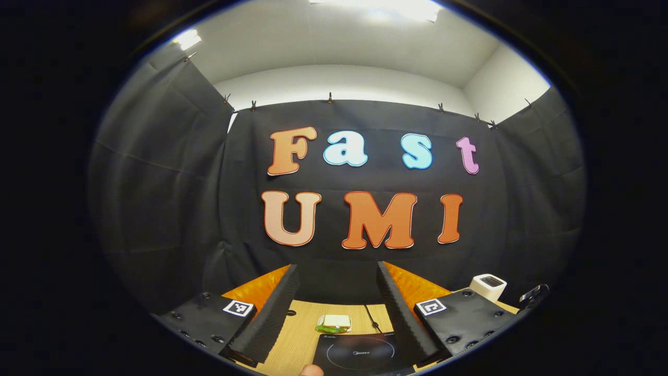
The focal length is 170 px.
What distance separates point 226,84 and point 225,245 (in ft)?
11.453

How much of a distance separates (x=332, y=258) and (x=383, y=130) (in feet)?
2.797

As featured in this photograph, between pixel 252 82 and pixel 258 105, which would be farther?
pixel 252 82

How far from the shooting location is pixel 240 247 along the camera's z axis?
0.793 metres

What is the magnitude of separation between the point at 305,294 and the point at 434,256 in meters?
0.731

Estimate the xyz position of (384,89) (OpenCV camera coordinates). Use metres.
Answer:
(0.743, -1.631, 1.886)

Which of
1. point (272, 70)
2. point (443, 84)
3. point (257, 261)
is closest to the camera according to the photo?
point (257, 261)

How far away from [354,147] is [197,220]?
95.2 centimetres

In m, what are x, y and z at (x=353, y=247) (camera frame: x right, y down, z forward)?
(0.102, 0.317, 0.766)

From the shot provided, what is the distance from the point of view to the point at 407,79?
190.7cm

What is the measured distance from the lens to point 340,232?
788mm

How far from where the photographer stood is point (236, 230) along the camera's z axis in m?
0.812

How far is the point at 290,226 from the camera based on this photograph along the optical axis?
822mm

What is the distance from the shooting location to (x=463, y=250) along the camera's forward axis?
0.638m

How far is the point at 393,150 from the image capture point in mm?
851

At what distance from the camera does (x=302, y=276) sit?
768mm

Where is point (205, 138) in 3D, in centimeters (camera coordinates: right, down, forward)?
(-77.5, -36.3, 75.5)

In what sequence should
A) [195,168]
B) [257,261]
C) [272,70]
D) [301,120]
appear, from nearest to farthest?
[195,168] < [257,261] < [301,120] < [272,70]

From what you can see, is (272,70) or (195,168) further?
(272,70)

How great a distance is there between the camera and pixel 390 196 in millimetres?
790

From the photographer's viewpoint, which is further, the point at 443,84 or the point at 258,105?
the point at 443,84

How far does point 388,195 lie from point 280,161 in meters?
0.631

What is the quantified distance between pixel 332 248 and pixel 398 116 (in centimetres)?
97.6
